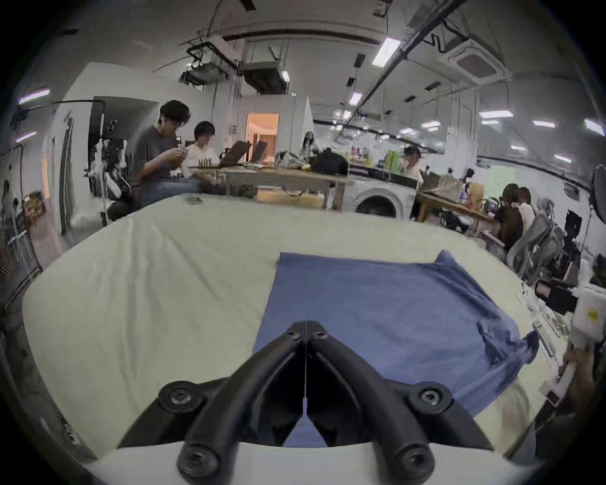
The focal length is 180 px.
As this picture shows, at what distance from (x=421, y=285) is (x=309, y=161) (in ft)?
3.862

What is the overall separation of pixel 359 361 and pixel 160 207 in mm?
965

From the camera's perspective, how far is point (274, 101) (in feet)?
15.487

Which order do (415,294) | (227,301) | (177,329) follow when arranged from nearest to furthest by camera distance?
1. (177,329)
2. (227,301)
3. (415,294)

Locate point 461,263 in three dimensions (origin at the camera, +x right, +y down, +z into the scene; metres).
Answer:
(0.629, 0.080, 0.530)

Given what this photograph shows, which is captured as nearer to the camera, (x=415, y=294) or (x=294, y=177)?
(x=415, y=294)

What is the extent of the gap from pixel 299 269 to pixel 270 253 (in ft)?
0.326

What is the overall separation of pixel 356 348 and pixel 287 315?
122 millimetres

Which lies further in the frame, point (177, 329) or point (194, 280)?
point (194, 280)

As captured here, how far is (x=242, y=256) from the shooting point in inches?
16.58

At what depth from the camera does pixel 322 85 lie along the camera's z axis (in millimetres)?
5452

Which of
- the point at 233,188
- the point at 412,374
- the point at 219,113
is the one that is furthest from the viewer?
the point at 219,113

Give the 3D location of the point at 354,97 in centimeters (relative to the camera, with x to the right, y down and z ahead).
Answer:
(193.0, -543.5, 510.4)

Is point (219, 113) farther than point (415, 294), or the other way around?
point (219, 113)

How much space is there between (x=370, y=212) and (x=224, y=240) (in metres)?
1.161

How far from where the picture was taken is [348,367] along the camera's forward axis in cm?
6.4

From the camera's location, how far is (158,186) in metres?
0.959

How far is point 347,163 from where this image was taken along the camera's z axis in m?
1.171

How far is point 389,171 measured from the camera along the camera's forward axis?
3.833 ft

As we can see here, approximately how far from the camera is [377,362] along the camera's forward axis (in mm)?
209

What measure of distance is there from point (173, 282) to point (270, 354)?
32.7 centimetres

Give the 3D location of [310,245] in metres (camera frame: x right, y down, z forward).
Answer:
(0.020, 0.006, 0.528)

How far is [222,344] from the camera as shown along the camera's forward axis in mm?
208
